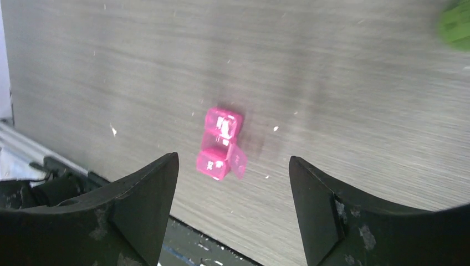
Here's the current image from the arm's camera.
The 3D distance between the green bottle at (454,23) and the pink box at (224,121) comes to 21.2 cm.
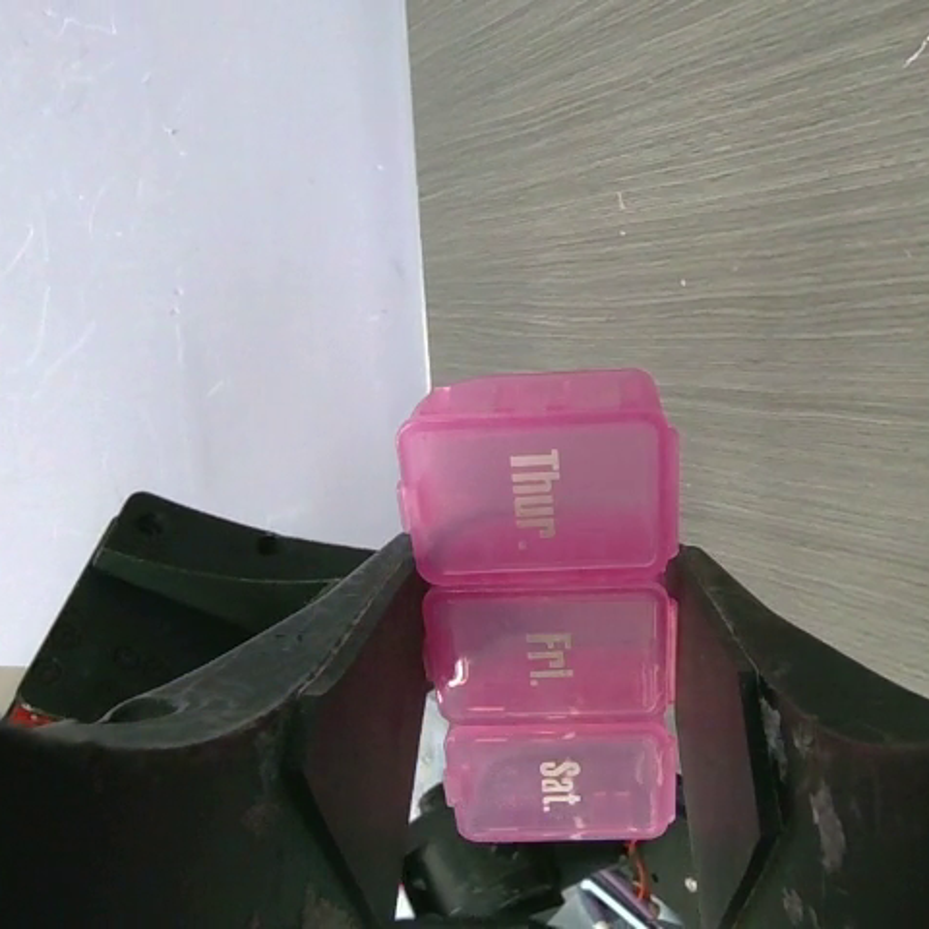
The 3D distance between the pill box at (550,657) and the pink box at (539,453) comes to 3.6 cm.
